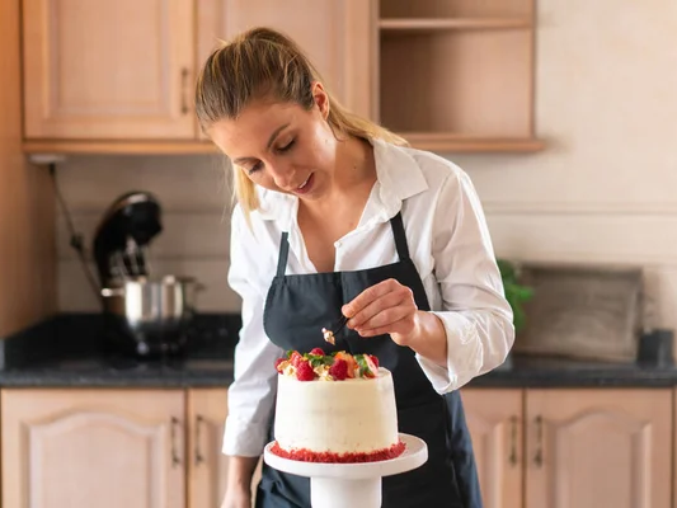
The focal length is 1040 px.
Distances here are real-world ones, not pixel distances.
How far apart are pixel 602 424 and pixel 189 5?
146 cm

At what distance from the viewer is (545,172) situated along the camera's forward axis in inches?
113

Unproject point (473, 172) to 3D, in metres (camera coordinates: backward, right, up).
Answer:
(-2.91, 0.38, 0.23)

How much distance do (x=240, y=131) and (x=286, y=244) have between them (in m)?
0.30

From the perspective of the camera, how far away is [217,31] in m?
2.67

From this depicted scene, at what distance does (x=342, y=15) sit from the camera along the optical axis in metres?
2.66

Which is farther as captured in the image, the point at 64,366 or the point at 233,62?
the point at 64,366

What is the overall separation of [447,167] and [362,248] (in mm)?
178

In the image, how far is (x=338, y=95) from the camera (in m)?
2.67

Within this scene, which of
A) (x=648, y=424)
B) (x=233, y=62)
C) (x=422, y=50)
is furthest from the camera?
(x=422, y=50)

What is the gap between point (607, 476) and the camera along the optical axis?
248 centimetres

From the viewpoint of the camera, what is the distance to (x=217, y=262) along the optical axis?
3004 millimetres

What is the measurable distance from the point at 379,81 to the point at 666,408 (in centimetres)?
113

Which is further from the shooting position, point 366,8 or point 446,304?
point 366,8

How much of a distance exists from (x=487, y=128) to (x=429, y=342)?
5.42ft

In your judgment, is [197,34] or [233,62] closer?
[233,62]

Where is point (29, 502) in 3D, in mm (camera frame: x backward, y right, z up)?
(-2515, -749, -603)

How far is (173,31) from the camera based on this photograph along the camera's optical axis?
266 cm

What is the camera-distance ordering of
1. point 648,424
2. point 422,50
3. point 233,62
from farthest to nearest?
point 422,50, point 648,424, point 233,62

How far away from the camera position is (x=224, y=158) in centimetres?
279

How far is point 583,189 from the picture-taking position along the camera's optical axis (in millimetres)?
2858

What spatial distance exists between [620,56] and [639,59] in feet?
0.17

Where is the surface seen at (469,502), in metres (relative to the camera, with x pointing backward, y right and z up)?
(-1.61, 0.20, -0.39)
